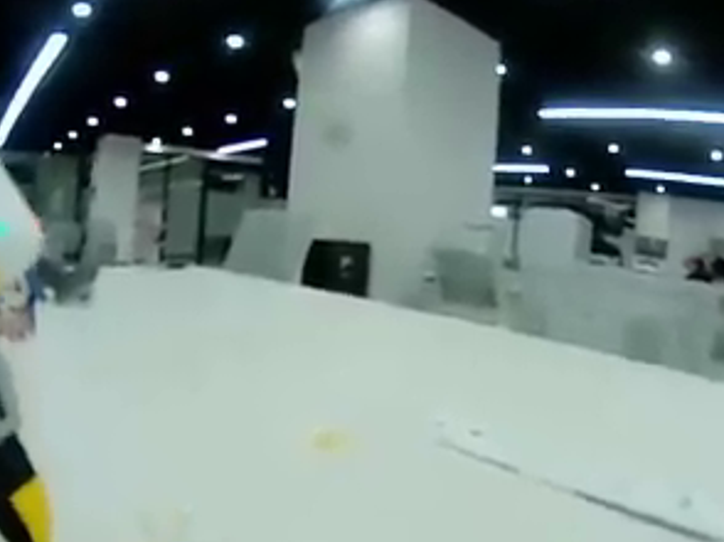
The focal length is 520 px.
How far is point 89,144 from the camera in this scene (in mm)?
5009

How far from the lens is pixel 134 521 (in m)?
0.248

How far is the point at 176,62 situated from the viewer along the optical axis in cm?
411.0

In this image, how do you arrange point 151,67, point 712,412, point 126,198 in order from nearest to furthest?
1. point 712,412
2. point 151,67
3. point 126,198

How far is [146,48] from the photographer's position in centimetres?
377.8

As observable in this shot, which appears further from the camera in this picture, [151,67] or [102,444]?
[151,67]

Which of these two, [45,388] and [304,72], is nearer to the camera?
[45,388]

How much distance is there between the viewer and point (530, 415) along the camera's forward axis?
0.490m

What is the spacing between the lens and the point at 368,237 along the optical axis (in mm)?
2933

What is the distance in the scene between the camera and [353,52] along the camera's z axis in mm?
3106

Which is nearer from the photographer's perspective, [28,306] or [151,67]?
[28,306]

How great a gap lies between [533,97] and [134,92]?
383.1cm

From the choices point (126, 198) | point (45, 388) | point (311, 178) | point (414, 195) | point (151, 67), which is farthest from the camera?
point (126, 198)

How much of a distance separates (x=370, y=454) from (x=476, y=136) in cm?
320.5

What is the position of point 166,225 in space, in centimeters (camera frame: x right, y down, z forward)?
(-198.2, -49.1, 501.6)

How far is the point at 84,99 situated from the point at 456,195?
12.994 ft

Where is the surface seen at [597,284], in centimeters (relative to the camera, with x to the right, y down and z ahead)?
(52.5, 2.1, 107.6)

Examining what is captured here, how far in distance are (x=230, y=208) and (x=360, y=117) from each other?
2212mm

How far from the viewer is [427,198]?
298.6 centimetres

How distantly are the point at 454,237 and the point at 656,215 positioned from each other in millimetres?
3552

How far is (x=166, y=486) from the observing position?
0.293 metres

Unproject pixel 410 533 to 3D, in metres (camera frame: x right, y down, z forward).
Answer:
(0.029, 0.149, 0.268)

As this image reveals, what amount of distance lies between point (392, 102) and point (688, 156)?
11.860ft
